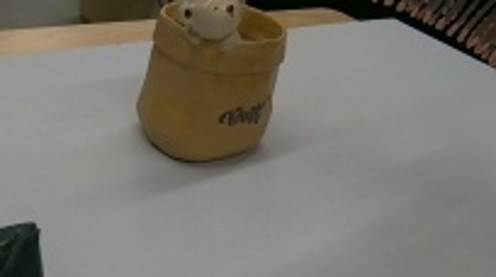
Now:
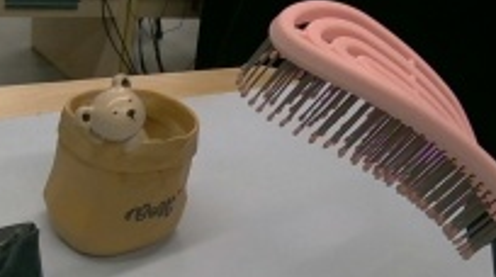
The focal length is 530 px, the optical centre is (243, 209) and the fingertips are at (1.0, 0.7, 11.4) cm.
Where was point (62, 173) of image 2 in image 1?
[157, 80]
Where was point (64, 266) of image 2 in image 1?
[158, 169]
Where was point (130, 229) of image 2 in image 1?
[222, 133]
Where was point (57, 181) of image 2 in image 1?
[151, 89]
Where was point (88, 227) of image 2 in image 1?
[183, 131]
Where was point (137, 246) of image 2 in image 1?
[227, 153]
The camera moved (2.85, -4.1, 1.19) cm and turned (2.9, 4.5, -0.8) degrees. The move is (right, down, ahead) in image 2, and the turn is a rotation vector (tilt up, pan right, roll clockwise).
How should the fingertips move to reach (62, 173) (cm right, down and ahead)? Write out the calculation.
Match in image 1: (157, 80)
Lens distortion: small
Without the rotation = (157, 80) rotated by (-2.9, -4.5, 0.8) degrees = (116, 105)
Disparity in y = 105 - 173 = -68 px
Pixels from centre = 105 - 209 = -104 px
Depth = (focal length * move down - pixels from centre * move ahead) / disparity = (530 * (-4.1) - (-104) * 1.19) / (-68) = (-2173 - (-123.76)) / (-68) = -2049.24 / (-68) = 30.1 cm
Right of the camera = (x - centre x) * depth / focal length = (62 - 243) * 30.1 / 530 = -10.3 cm
Down from the camera = (y - centre y) * depth / focal length = (173 - 209) * 30.1 / 530 = -2.0 cm
Offset = (right, down, depth) - fingertips = (-10.3, -2.0, 30.1) - (1.0, 0.7, 11.4) = (-11.3, -2.7, 18.7) cm
Between the fingers? no
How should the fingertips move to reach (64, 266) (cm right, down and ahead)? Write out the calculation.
Match in image 1: (158, 169)
Lens distortion: small
Without the rotation = (158, 169) rotated by (-2.9, -4.5, 0.8) degrees = (115, 194)
Disparity in y = 194 - 266 = -72 px
Pixels from centre = 194 - 209 = -15 px
Depth = (focal length * move down - pixels from centre * move ahead) / disparity = (530 * (-4.1) - (-15) * 1.19) / (-72) = (-2173 - (-17.85)) / (-72) = -2155.15 / (-72) = 29.9 cm
Right of the camera = (x - centre x) * depth / focal length = (64 - 243) * 29.9 / 530 = -10.1 cm
Down from the camera = (y - centre y) * depth / focal length = (266 - 209) * 29.9 / 530 = 3.2 cm
Offset = (right, down, depth) - fingertips = (-10.1, 3.2, 29.9) - (1.0, 0.7, 11.4) = (-11.1, 2.5, 18.5) cm
Between the fingers? no
